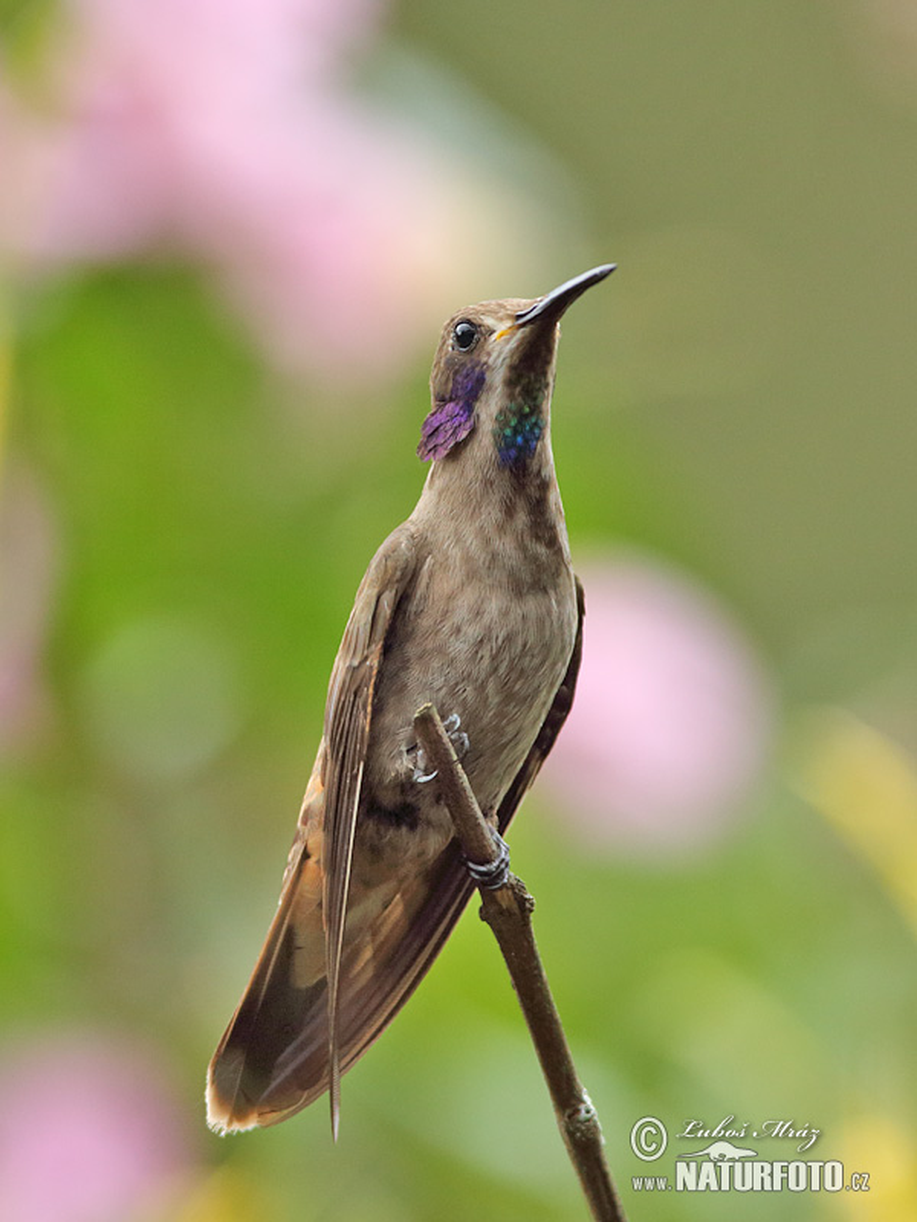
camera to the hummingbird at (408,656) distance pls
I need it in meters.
Maybe 0.301 meters.
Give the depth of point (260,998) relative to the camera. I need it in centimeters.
It's 29.1 centimeters away.
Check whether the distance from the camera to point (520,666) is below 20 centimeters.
No
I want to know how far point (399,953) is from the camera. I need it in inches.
It's 12.1 inches away.
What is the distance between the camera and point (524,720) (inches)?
Approximately 11.8 inches.
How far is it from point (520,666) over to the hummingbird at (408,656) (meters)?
Approximately 0.015 meters.
